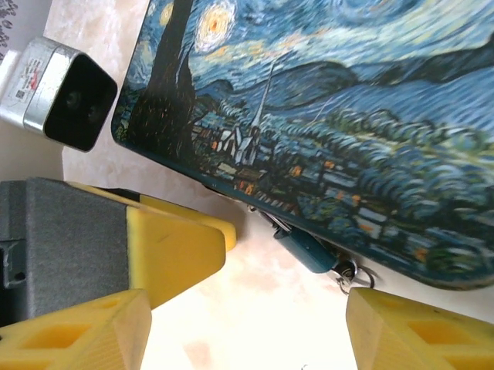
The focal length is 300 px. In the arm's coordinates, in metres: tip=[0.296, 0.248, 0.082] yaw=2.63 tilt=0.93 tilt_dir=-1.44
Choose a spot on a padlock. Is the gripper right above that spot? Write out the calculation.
Padlock: at (309, 248)
Going straight down, the gripper lands at: (340, 288)
Gap right in the image ≈ -0.004 m
Gap up in the image ≈ 0.019 m
Image right, in the arm's axes = (cos(yaw), sin(yaw)) = (cos(2.63), sin(2.63)) = (-0.872, 0.490)
Image up, in the arm's axes = (-sin(yaw), cos(yaw)) = (-0.490, -0.872)
Move = gap right × image right + gap up × image up = -0.004 × (-0.872, 0.490) + 0.019 × (-0.490, -0.872) = (-0.006, -0.019) m
New position = tip + move = (0.296, 0.248) + (-0.006, -0.019) = (0.290, 0.229) m
Distance to move = √((-0.006)² + (-0.019)²) = 0.01992 m
Lined up (within 0.02 m)? 0.01992 < 0.02, so yes
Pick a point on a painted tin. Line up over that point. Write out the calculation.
Painted tin: at (347, 116)
Going straight down, the gripper lands at: (340, 288)
Gap right in the image ≈ 0.036 m
Gap up in the image ≈ 0.050 m
Image right, in the arm's axes = (cos(yaw), sin(yaw)) = (cos(2.63), sin(2.63)) = (-0.872, 0.490)
Image up, in the arm's axes = (-sin(yaw), cos(yaw)) = (-0.490, -0.872)
Move = gap right × image right + gap up × image up = 0.036 × (-0.872, 0.490) + 0.050 × (-0.490, -0.872) = (-0.056, -0.026) m
New position = tip + move = (0.296, 0.248) + (-0.056, -0.026) = (0.240, 0.222) m
Distance to move = √((-0.056)² + (-0.026)²) = 0.062 m
Already lined up (within 0.02 m)? 0.062 ≥ 0.02, so no
